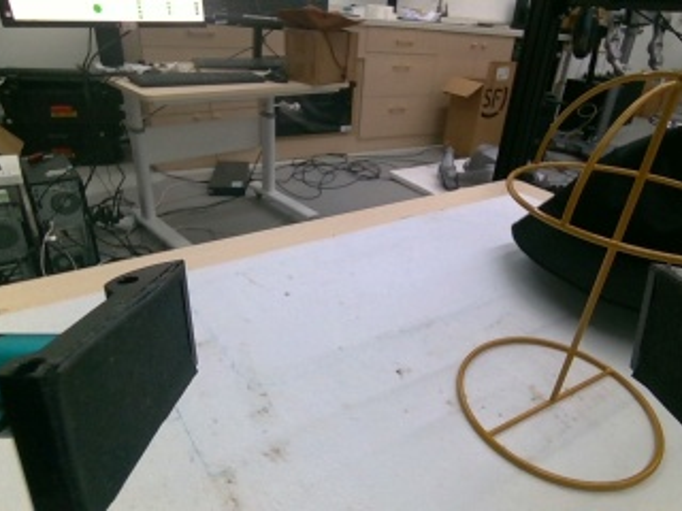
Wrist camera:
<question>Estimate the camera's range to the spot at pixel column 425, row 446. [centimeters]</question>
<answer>33.2 cm</answer>
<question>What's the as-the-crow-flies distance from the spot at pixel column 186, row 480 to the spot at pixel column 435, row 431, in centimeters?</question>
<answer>17.6 cm</answer>
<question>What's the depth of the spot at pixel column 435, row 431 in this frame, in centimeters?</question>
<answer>34.4 cm</answer>
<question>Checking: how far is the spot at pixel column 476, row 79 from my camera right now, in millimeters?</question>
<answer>3189 mm</answer>
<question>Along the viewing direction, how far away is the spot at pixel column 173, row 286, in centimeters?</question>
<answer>8.7 cm</answer>
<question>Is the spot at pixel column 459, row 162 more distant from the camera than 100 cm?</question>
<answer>yes</answer>
